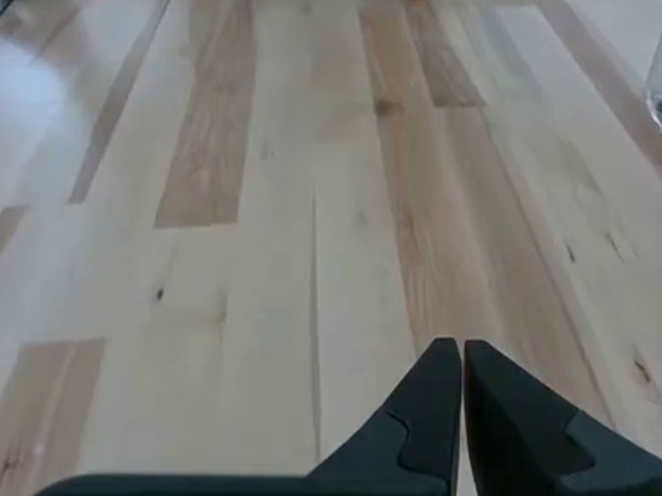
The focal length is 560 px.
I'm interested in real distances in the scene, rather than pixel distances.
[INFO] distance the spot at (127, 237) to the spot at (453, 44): 12.4 in.
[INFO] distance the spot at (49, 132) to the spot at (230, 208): 6.0 in.
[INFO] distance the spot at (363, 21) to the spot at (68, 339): 14.9 in.
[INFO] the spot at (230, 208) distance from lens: 13.1 in.
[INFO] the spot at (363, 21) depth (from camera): 20.2 in.
